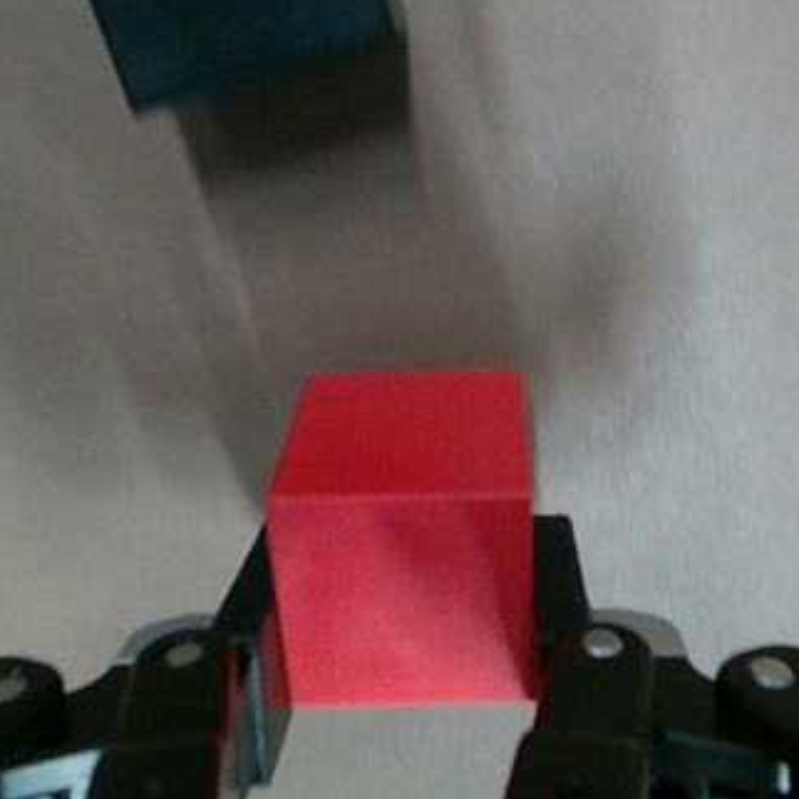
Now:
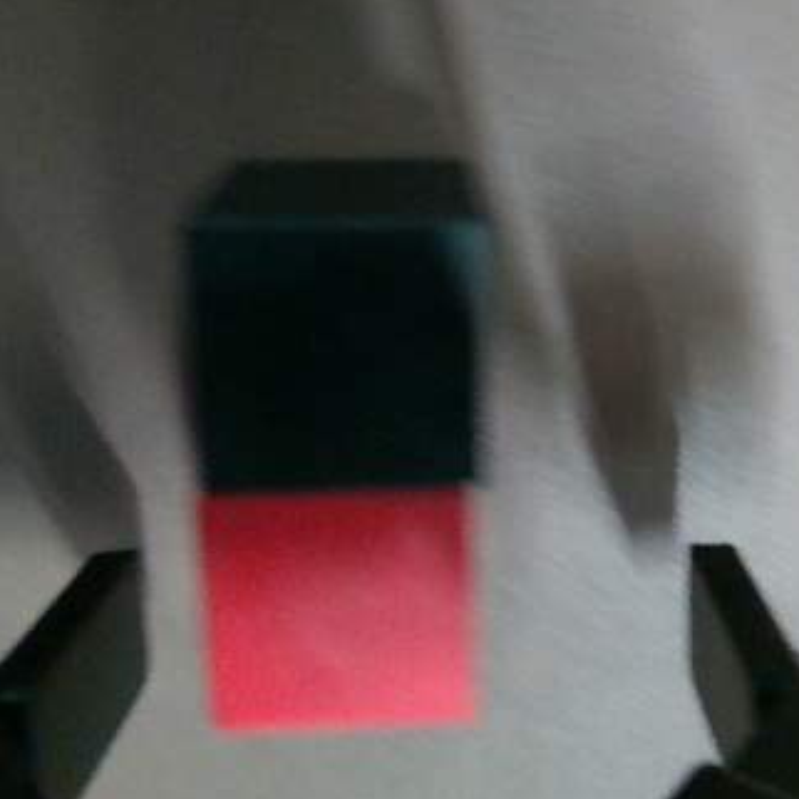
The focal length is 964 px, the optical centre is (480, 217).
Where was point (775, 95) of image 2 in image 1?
out of view
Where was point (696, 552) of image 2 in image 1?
on the gripper
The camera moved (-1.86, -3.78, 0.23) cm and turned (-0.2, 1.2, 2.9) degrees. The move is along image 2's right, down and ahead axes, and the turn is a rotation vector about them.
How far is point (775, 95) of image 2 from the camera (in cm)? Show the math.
Same point in image 1: out of view, so can't triangulate
Estimated depth ≈ 14.3 cm
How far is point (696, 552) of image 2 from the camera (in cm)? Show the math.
Same point in image 1: it moves with the camera, so can't triangulate
Estimated depth ≈ 14.4 cm
